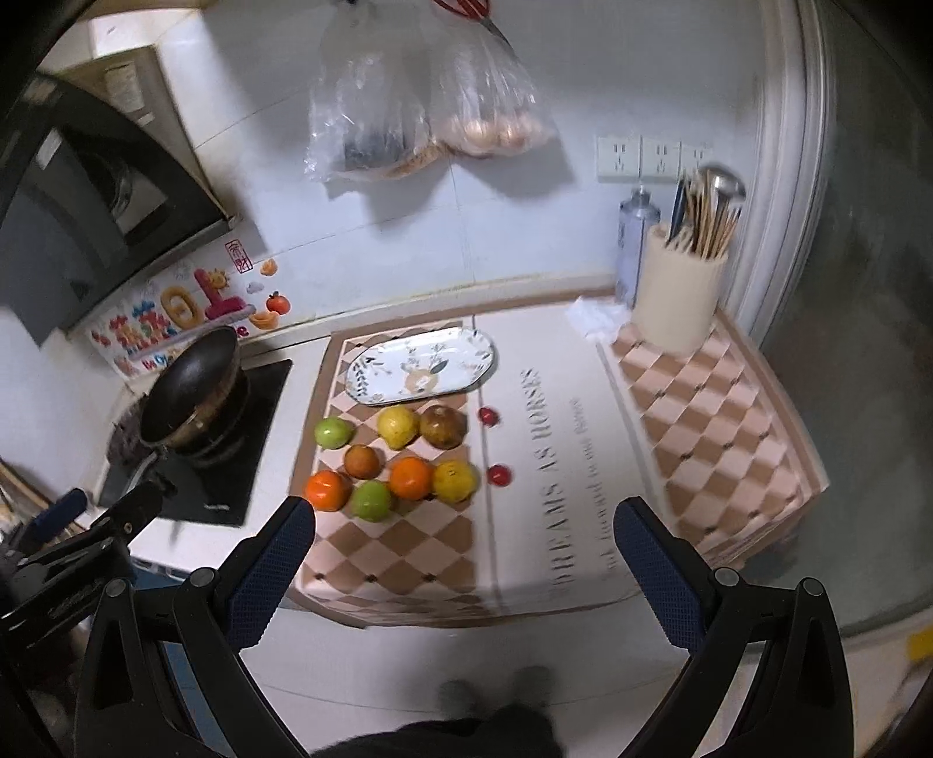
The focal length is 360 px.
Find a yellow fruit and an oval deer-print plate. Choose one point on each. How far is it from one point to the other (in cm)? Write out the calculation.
Yellow fruit: at (455, 477), depth ~ 45.5 cm
Oval deer-print plate: at (429, 364), depth ~ 65.1 cm
Gap in the image plane ~ 17.0 cm
Depth gap = 65.1 - 45.5 = 19.6 cm
Straight-line distance = sqrt(gap in the image plane**2 + depth gap**2) = sqrt(17.0**2 + 19.6**2) = 25.9 cm
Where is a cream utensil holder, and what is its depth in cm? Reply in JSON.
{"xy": [678, 285], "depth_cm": 47.2}
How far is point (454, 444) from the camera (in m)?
0.533
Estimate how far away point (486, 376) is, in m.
0.616
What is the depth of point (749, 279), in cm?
54.5
